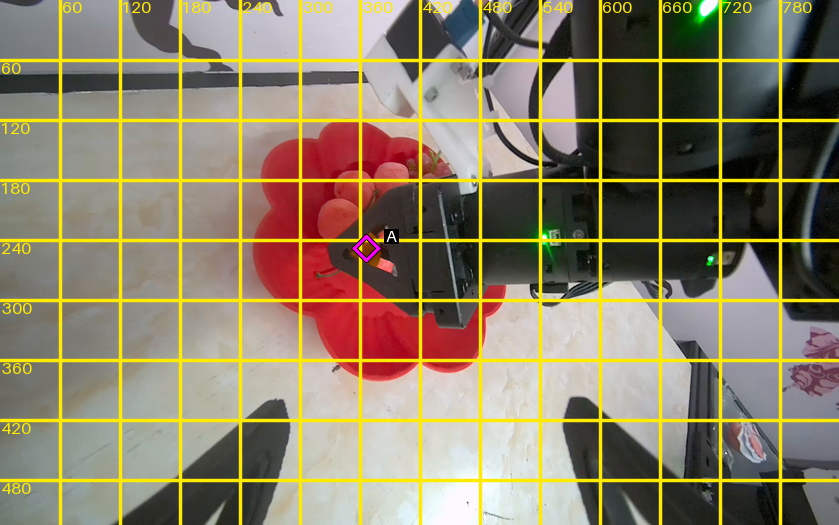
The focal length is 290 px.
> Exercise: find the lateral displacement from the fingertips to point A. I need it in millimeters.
For point A: 36 millimetres left.
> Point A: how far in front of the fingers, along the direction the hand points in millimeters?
111 millimetres forward.
